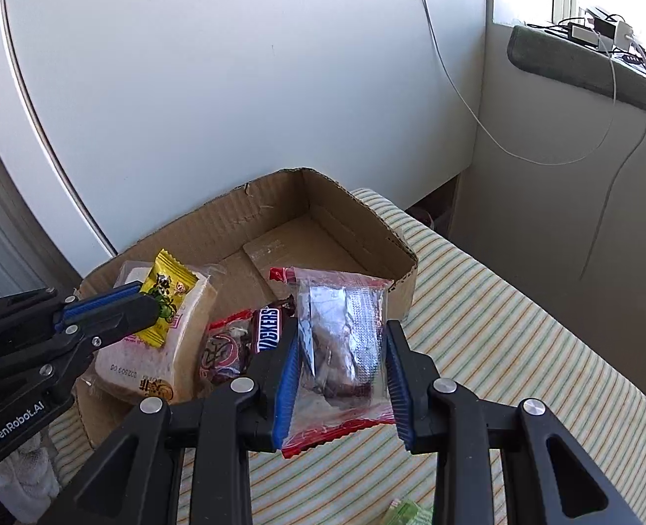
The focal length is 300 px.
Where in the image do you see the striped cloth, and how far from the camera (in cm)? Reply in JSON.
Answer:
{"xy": [510, 334], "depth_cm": 19.9}

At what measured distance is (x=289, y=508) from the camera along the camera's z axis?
0.472 ft

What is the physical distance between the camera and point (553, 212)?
431 millimetres

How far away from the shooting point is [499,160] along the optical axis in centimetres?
48.8

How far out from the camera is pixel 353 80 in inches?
11.34

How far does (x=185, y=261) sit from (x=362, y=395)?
0.743 feet

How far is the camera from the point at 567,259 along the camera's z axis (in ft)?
1.444

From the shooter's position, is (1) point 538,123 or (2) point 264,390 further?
(1) point 538,123

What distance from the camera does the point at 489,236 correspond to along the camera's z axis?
0.605 meters

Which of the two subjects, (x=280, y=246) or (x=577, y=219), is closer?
(x=280, y=246)

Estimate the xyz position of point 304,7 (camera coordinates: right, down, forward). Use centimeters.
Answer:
(-2.1, -23.2, 20.4)

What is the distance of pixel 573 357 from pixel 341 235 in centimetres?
23.2

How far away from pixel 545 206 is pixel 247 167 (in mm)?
508

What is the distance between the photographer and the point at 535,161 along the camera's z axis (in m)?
0.419

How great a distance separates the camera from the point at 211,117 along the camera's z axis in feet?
0.745

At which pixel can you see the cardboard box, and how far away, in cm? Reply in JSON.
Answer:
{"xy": [337, 201], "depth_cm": 25.6}

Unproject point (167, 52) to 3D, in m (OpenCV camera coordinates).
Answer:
(-0.122, -0.158, 0.168)

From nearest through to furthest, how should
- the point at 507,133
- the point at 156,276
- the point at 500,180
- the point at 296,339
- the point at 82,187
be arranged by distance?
1. the point at 296,339
2. the point at 156,276
3. the point at 82,187
4. the point at 507,133
5. the point at 500,180

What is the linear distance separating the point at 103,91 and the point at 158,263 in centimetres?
15.0
